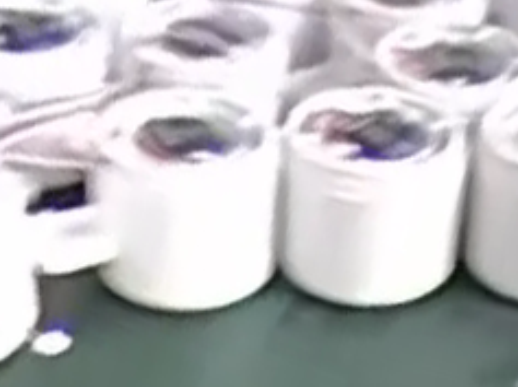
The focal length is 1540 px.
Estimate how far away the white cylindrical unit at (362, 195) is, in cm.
50.5
